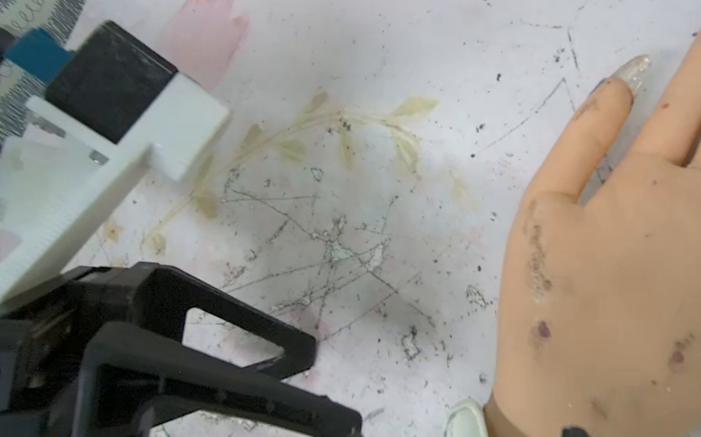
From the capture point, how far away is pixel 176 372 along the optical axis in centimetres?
13.1

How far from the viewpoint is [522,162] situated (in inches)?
7.72

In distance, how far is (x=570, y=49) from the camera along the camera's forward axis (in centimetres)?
19.1

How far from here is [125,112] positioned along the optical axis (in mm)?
166

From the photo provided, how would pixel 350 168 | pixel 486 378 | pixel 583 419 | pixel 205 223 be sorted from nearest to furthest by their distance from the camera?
pixel 583 419
pixel 486 378
pixel 350 168
pixel 205 223

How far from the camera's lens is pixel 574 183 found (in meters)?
0.151

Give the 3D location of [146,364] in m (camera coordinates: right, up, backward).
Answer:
(-0.047, -0.033, -0.128)

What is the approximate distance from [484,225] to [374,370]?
8.3 centimetres

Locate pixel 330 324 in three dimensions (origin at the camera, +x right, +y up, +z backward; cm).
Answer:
(-0.7, -5.0, -24.8)

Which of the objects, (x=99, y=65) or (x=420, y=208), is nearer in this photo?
(x=99, y=65)

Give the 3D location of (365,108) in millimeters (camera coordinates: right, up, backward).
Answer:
(11, 59, -266)

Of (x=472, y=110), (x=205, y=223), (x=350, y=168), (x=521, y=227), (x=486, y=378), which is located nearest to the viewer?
(x=521, y=227)

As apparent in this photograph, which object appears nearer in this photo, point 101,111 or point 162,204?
point 101,111

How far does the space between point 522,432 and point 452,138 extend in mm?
133

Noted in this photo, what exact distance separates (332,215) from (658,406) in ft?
0.599

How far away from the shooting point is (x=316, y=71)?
300 millimetres

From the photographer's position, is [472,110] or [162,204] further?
[162,204]

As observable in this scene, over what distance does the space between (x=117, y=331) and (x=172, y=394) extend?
0.021 m

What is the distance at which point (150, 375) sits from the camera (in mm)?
132

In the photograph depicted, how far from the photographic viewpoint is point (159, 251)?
0.361 m

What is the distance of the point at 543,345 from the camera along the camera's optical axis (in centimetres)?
13.3

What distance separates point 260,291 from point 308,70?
131mm

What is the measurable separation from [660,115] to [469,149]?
9.0 centimetres
